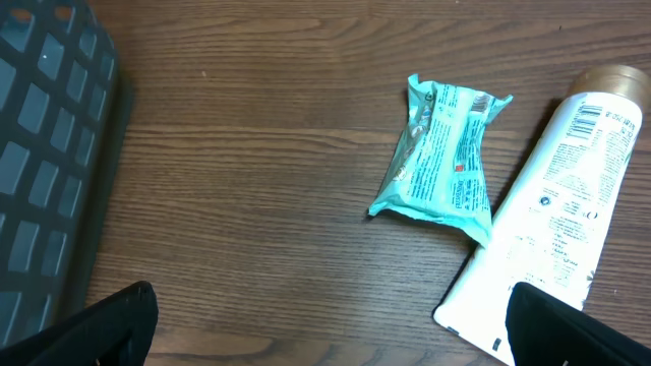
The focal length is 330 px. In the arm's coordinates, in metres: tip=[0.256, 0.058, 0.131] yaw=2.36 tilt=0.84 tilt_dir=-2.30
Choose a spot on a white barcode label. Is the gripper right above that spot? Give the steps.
White barcode label: at (588, 112)
Spot straight below the gripper: (338, 310)
Offset right in the picture ~ 0.167 m
Offset up in the picture ~ 0.121 m
Picture right, in the arm's axes = (cos(yaw), sin(yaw)) = (cos(2.36), sin(2.36)) = (-0.710, 0.704)
Picture up, in the arm's axes = (-sin(yaw), cos(yaw)) = (-0.704, -0.710)
Move = offset right * picture right + offset up * picture up = 0.167 * (-0.710, 0.704) + 0.121 * (-0.704, -0.710) = (-0.204, 0.032) m
Target = tip + move = (0.256, 0.058) + (-0.204, 0.032) = (0.052, 0.090) m
Distance to move = sqrt((-0.204)**2 + 0.032**2) = 0.206 m
Lined up (within 0.02 m)? 0.206 >= 0.02, so no
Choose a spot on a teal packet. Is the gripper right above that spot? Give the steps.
Teal packet: at (432, 189)
Spot straight below the gripper: (338, 310)
Offset right in the picture ~ 0.064 m
Offset up in the picture ~ 0.075 m
Picture right, in the arm's axes = (cos(yaw), sin(yaw)) = (cos(2.36), sin(2.36)) = (-0.710, 0.704)
Picture up, in the arm's axes = (-sin(yaw), cos(yaw)) = (-0.704, -0.710)
Move = offset right * picture right + offset up * picture up = 0.064 * (-0.710, 0.704) + 0.075 * (-0.704, -0.710) = (-0.098, -0.008) m
Target = tip + move = (0.256, 0.058) + (-0.098, -0.008) = (0.158, 0.050) m
Distance to move = sqrt((-0.098)**2 + (-0.008)**2) = 0.098 m
Lined up (within 0.02 m)? 0.098 >= 0.02, so no
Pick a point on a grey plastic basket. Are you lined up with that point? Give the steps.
Grey plastic basket: at (64, 103)
Spot straight below the gripper: (338, 310)
Offset right in the picture ~ -0.166 m
Offset up in the picture ~ 0.117 m
Picture right, in the arm's axes = (cos(yaw), sin(yaw)) = (cos(2.36), sin(2.36)) = (-0.710, 0.704)
Picture up, in the arm's axes = (-sin(yaw), cos(yaw)) = (-0.704, -0.710)
Move = offset right * picture right + offset up * picture up = -0.166 * (-0.710, 0.704) + 0.117 * (-0.704, -0.710) = (0.035, -0.200) m
Target = tip + move = (0.256, 0.058) + (0.035, -0.200) = (0.291, -0.142) m
Distance to move = sqrt(0.035**2 + (-0.200)**2) = 0.203 m
Lined up (within 0.02 m)? 0.203 >= 0.02, so no
